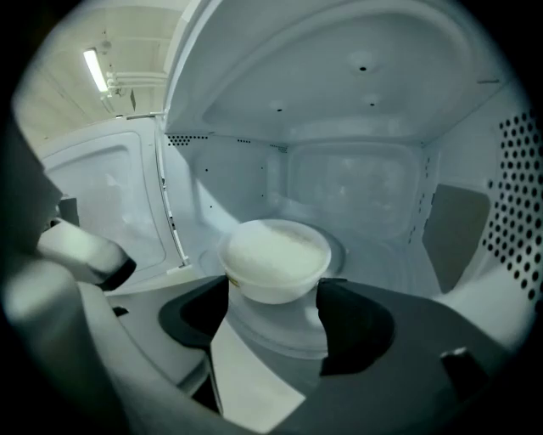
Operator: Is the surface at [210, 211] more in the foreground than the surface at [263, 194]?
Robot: Yep.
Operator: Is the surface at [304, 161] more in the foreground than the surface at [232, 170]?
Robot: Nope.
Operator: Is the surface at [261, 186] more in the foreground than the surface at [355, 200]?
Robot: Nope.
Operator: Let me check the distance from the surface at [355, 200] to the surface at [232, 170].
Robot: Estimated: 235 millimeters.
